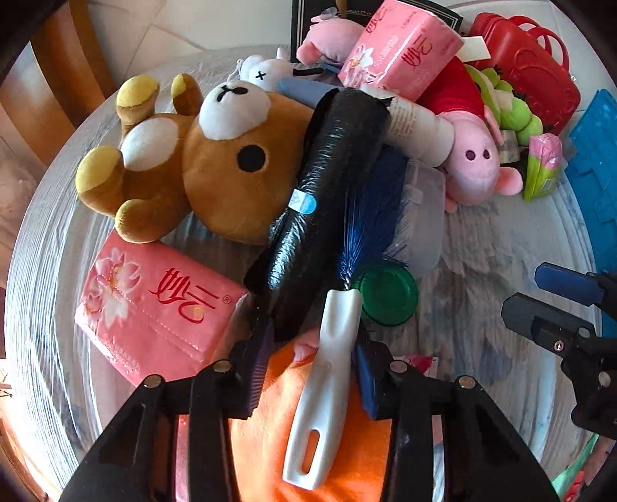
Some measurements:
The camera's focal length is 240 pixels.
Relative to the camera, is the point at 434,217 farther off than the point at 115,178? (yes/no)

yes

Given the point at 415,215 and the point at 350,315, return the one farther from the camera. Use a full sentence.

Comparing how far the point at 415,215 and the point at 350,315 are from the camera, the farther is the point at 415,215.

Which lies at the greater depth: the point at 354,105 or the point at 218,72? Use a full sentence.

Between the point at 354,105 and the point at 218,72, the greater distance from the camera belongs to the point at 218,72.

